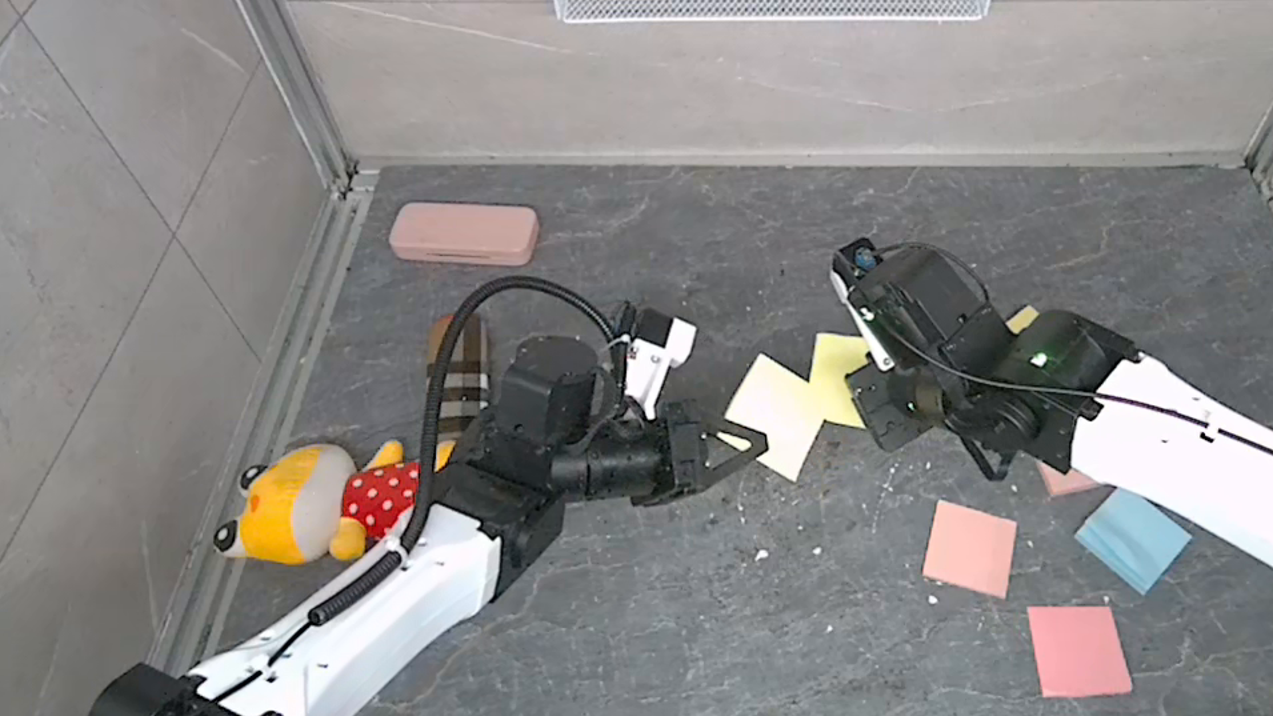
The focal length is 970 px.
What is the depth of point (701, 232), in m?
1.17
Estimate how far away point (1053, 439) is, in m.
0.55
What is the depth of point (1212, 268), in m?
1.14
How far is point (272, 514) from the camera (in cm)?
85.5
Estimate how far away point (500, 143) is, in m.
1.26
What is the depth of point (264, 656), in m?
0.46
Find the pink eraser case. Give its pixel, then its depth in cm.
(501, 235), 113.2 cm
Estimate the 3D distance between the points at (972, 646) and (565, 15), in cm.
70.6
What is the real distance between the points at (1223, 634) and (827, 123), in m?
0.70
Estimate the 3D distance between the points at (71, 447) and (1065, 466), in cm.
77.5
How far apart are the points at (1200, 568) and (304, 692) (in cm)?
77.6
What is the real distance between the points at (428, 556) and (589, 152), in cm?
76.5
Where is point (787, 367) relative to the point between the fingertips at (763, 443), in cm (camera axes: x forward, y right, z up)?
1.7, 2.0, 6.0
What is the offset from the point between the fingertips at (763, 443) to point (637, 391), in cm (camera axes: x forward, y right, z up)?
-3.1, -9.8, 4.7
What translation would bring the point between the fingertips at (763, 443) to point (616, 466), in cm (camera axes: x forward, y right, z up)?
-8.3, -10.7, 0.0
